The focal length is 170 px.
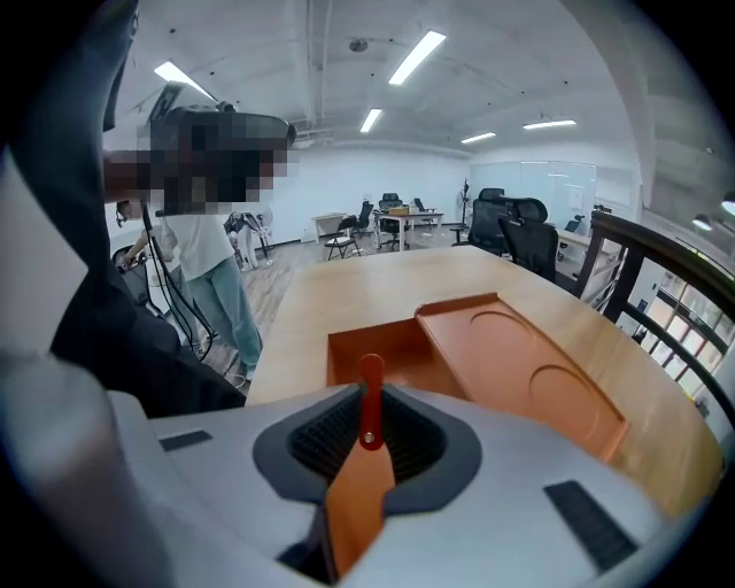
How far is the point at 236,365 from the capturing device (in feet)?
3.951

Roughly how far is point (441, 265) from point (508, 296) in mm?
243

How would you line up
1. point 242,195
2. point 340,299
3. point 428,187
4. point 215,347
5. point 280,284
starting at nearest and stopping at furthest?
1. point 242,195
2. point 340,299
3. point 215,347
4. point 280,284
5. point 428,187

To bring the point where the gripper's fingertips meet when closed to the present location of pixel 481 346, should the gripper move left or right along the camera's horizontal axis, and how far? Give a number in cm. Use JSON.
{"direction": "right", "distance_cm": 13.5}

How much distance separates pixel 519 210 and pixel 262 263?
4.372m

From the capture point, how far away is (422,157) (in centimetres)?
441.4

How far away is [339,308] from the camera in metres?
0.389

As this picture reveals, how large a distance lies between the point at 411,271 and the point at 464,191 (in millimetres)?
6001

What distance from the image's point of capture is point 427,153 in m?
4.355

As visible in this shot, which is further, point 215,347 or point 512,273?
point 215,347

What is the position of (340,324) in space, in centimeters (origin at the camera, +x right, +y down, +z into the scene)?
(-5.4, 5.3, 33.8)

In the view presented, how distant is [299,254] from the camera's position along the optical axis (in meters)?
3.819

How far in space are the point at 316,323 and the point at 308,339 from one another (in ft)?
0.157

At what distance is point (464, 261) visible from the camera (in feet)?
1.928

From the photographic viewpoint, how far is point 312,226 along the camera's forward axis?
4.896 meters

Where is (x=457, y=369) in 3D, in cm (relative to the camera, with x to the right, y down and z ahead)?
(8.8, 7.0, 15.2)

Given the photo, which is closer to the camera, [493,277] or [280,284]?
[493,277]

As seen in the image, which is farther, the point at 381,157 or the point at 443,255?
the point at 381,157

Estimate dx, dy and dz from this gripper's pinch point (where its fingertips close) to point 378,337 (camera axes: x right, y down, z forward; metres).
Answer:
(0.022, 0.003, 0.133)

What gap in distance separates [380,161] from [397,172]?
24.53 inches

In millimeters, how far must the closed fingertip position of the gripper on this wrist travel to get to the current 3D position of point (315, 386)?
153

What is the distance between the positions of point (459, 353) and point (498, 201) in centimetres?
239.9

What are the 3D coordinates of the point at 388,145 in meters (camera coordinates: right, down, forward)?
(0.621, -4.511, 4.140)

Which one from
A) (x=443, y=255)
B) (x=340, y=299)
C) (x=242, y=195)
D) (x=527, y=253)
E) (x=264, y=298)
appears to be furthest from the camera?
(x=264, y=298)

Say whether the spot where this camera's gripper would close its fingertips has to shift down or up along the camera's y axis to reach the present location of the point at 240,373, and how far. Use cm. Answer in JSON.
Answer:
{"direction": "down", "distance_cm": 55.7}

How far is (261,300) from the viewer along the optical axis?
2.105 m

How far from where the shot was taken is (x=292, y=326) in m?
0.340
